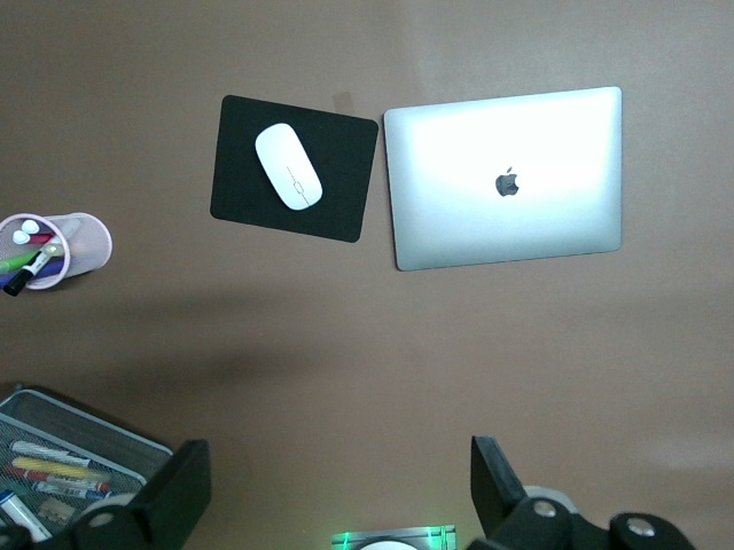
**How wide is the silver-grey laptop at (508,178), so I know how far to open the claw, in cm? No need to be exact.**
I'd put it at 21 cm.

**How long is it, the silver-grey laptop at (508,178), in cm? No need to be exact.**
Around 30 cm, longest side.

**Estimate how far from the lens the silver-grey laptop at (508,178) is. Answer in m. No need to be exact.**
The camera is 0.58 m from the silver-grey laptop at (508,178).

